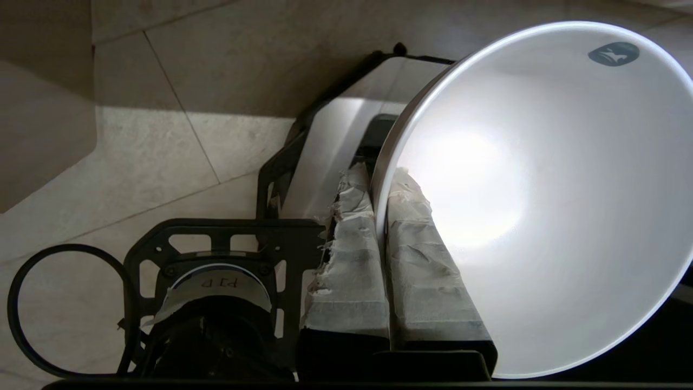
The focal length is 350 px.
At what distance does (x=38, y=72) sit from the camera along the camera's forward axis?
1.551ft

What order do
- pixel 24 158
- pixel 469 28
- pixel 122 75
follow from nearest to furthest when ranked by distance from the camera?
pixel 24 158 < pixel 122 75 < pixel 469 28

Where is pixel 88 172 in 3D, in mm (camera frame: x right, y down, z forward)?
(-547, -57, 739)

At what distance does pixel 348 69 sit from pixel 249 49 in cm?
21.5

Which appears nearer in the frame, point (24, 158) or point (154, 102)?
point (24, 158)

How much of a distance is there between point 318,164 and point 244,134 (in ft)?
0.914

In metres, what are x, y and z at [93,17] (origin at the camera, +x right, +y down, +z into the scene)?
(-0.461, -0.331, 0.636)

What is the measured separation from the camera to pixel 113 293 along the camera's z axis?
856 millimetres

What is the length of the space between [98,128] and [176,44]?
234 millimetres

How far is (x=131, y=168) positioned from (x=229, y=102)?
0.843 feet

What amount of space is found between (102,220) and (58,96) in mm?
347

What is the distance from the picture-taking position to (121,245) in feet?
2.685

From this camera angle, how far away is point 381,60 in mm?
562

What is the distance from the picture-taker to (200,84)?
28.61 inches

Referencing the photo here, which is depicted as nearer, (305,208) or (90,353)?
(305,208)

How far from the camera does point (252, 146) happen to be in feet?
2.620

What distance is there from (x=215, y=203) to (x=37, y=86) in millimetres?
407

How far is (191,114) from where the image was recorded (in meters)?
0.744

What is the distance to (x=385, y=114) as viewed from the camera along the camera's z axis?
0.567 m

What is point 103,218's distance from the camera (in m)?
0.783

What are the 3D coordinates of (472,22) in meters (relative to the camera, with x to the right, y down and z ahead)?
(0.295, -0.414, 0.819)

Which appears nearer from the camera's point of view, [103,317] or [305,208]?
[305,208]

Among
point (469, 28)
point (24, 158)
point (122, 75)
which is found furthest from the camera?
point (469, 28)
